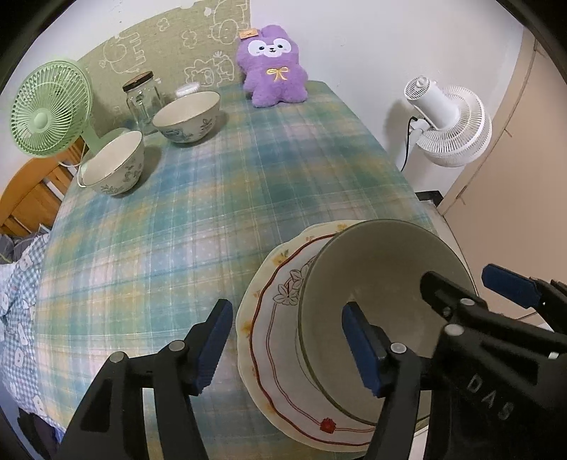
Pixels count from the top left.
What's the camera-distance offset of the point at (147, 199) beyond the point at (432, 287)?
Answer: About 17.5 cm
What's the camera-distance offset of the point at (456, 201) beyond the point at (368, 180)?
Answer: About 68.6 cm
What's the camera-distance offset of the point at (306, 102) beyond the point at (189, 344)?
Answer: About 31.8 cm
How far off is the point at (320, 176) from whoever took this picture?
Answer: About 28.4 cm
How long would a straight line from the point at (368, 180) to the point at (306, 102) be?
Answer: About 25.6 cm
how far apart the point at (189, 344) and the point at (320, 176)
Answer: About 26.4 cm
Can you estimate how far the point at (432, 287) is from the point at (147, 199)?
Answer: About 35.6 cm
